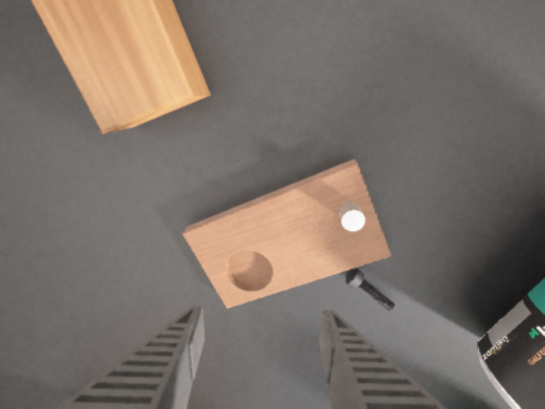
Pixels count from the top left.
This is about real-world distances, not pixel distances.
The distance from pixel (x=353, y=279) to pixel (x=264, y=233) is 0.058 m.
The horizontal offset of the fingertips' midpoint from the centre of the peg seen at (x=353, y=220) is 0.051 m.
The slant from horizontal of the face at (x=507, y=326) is 68 degrees.
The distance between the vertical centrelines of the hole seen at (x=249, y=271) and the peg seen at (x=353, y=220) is 0.069 m.
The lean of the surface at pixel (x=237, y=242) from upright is 90 degrees.
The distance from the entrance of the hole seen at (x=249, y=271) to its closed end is 0.006 m.
